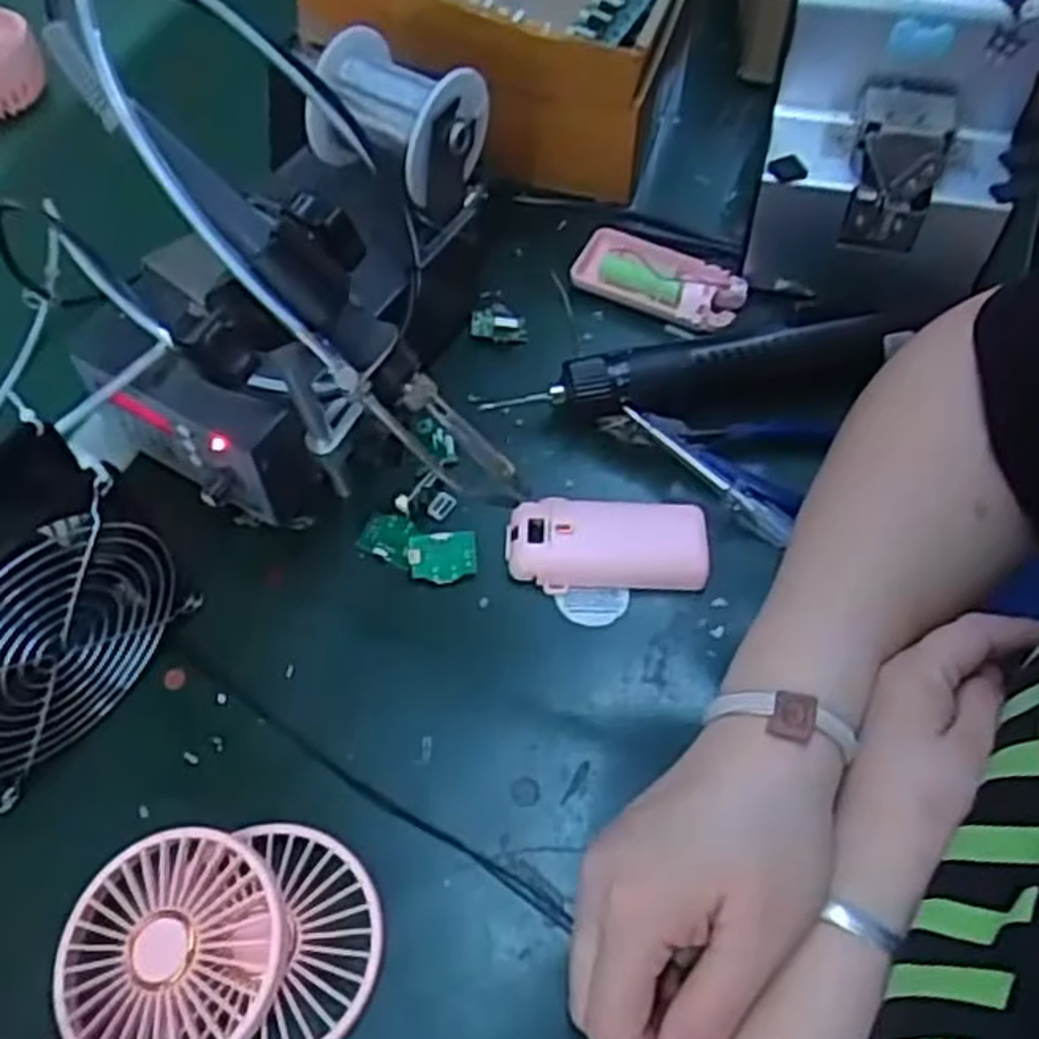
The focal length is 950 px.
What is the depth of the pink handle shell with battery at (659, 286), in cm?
55.0
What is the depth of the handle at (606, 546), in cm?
45.6
